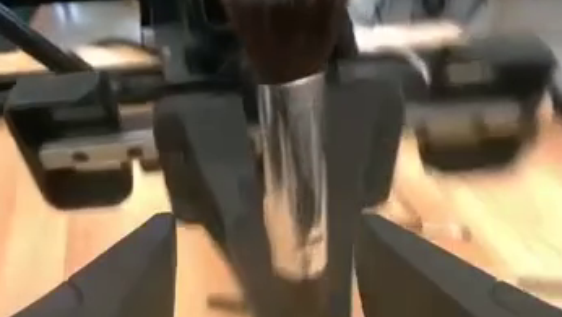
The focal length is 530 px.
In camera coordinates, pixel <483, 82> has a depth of one hundred eighty-three millimetres.
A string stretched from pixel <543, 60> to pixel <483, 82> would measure eighteen millimetres.
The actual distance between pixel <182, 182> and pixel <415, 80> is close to eighty-nine millimetres.
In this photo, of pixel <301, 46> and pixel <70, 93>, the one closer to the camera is pixel <301, 46>.
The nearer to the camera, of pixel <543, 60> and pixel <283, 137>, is pixel <283, 137>.
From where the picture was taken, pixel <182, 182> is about one hundred seventy-one millimetres away.
